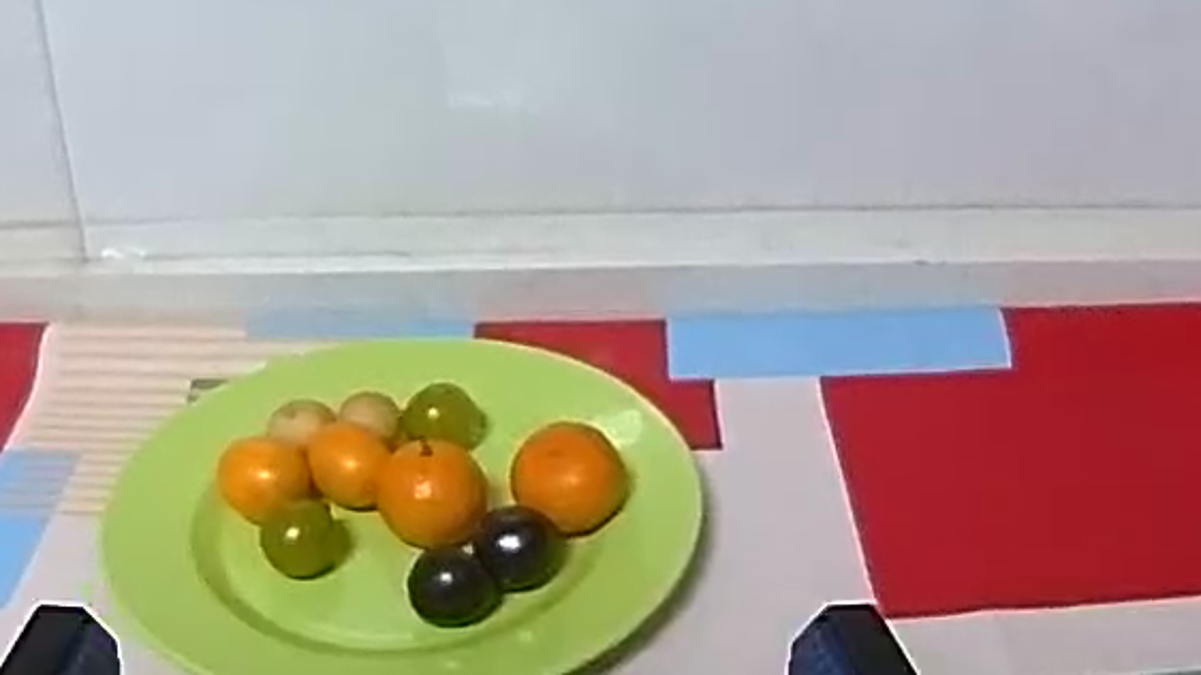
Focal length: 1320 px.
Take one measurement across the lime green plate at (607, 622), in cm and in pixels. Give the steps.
Physical size ≈ 22.0 cm
Edges: (99, 530), (704, 530)
Size in the image = 704 - 99 = 605 px
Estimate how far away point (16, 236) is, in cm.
61.9
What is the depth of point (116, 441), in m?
0.56
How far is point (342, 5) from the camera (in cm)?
55.2
